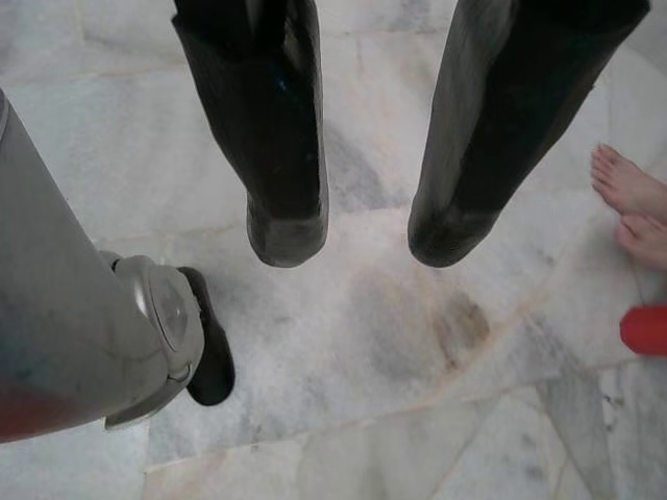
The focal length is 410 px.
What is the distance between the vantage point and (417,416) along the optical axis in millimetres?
606

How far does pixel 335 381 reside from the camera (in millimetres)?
594

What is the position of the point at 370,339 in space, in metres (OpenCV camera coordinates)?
(0.051, 0.125, 0.613)

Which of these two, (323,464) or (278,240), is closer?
(278,240)

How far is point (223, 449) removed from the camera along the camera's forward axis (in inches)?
21.83

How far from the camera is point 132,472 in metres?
0.530

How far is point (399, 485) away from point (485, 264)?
36.1 centimetres

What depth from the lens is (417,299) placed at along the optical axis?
63.6cm

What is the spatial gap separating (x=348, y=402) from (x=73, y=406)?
1.485ft

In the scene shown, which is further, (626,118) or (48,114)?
(626,118)

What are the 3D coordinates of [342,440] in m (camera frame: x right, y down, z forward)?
(0.009, 0.263, 0.582)

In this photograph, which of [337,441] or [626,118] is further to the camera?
[626,118]

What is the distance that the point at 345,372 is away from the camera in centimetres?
59.9

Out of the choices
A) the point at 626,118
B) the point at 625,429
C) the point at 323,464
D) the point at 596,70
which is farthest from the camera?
the point at 626,118

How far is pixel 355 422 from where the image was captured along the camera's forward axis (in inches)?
23.21

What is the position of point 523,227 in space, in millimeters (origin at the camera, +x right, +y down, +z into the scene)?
(319, -47, 695)

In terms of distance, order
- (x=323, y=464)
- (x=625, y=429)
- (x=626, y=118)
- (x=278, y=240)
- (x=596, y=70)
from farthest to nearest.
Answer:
(x=626, y=118) > (x=625, y=429) > (x=323, y=464) > (x=278, y=240) > (x=596, y=70)

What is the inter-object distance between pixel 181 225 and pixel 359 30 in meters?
0.445

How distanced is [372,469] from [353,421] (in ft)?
0.236

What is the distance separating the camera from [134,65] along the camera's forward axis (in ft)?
2.018

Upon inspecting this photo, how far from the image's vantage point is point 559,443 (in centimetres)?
64.1

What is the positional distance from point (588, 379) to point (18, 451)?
0.827 metres

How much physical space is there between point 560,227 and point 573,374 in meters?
0.247
